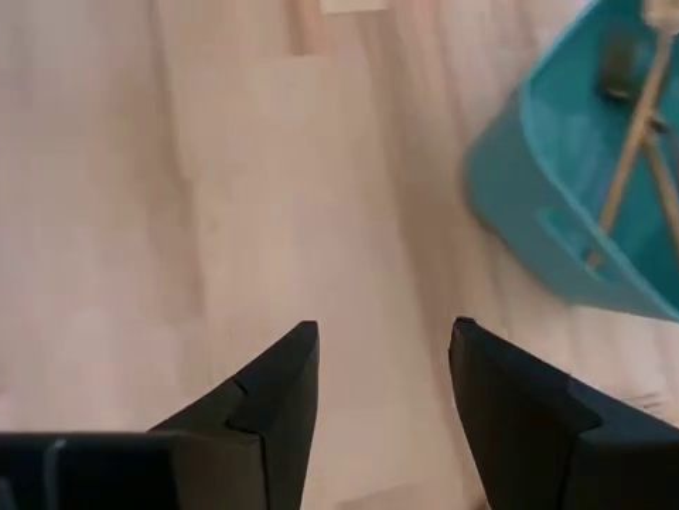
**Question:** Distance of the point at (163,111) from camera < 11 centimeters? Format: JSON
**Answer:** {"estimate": false}

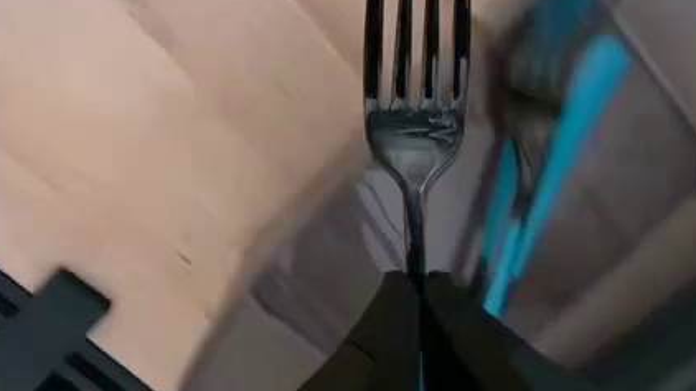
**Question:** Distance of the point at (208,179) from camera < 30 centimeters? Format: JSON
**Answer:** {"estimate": true}

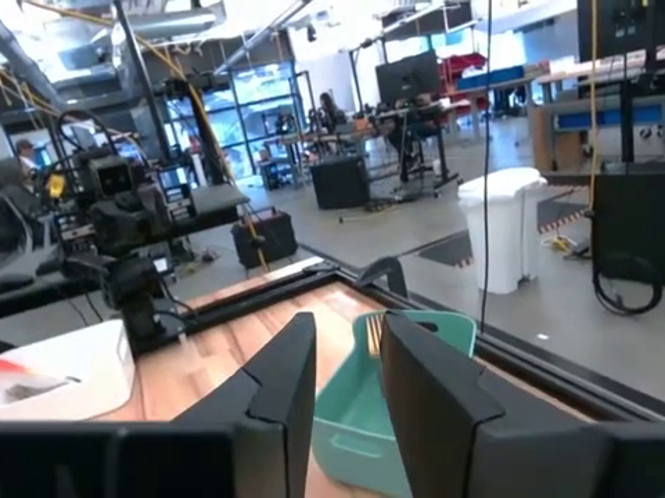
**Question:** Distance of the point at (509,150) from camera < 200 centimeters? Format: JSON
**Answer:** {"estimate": false}

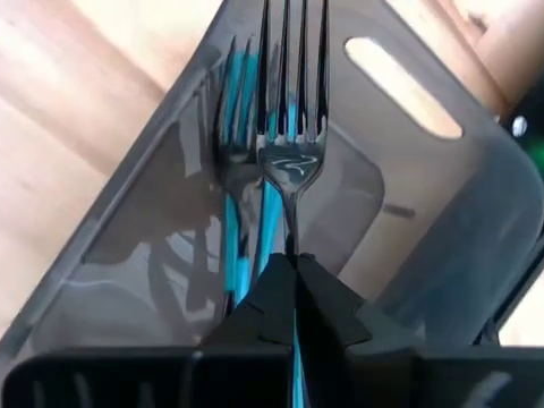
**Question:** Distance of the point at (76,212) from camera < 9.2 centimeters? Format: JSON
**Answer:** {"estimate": false}

